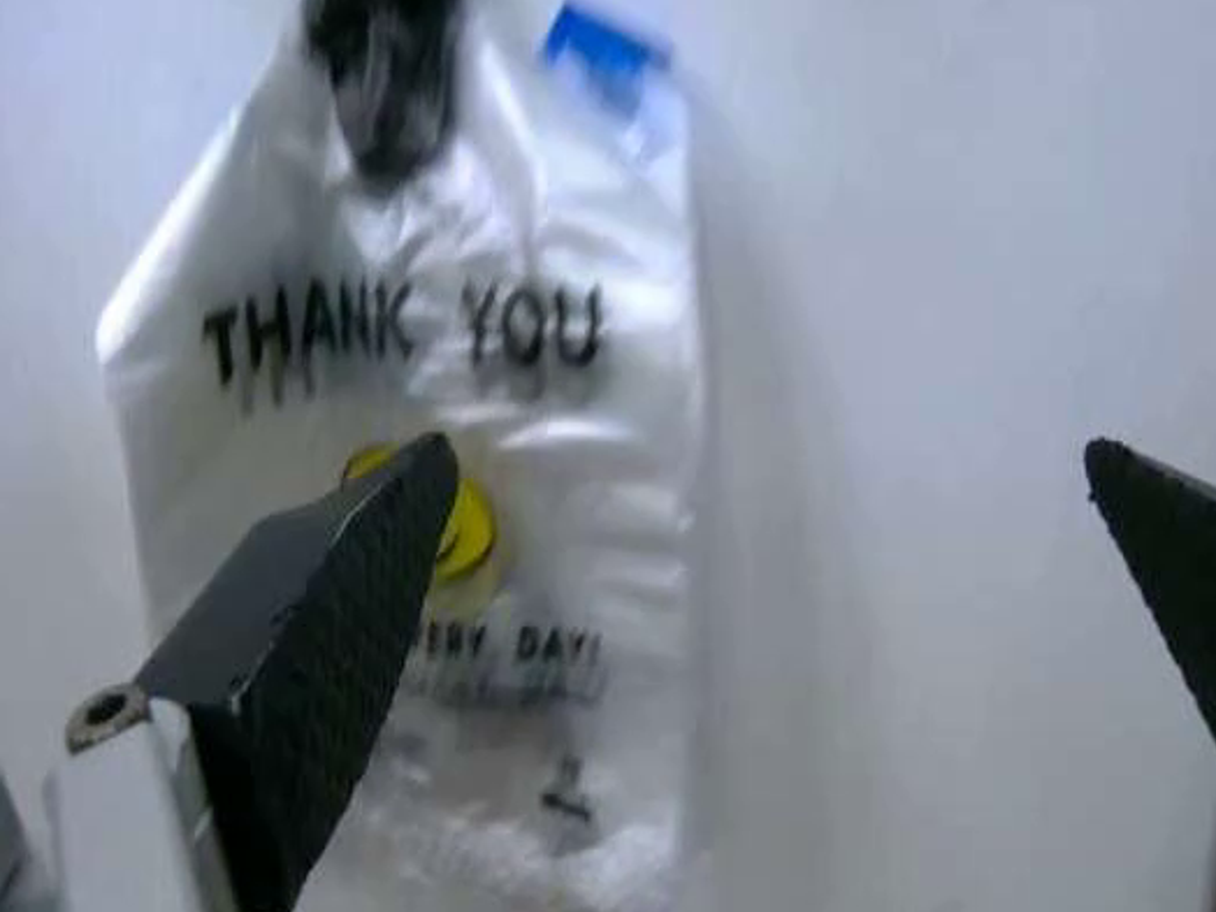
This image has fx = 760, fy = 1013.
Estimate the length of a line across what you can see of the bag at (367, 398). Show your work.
Actual span ≈ 27.8 cm
Opposite edges: (108, 388), (701, 411)
Apparent span = √((701 − 108)² + (411 − 388)²) = 593 px
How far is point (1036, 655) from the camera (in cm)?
45.5
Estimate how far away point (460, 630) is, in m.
0.451
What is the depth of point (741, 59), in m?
0.407
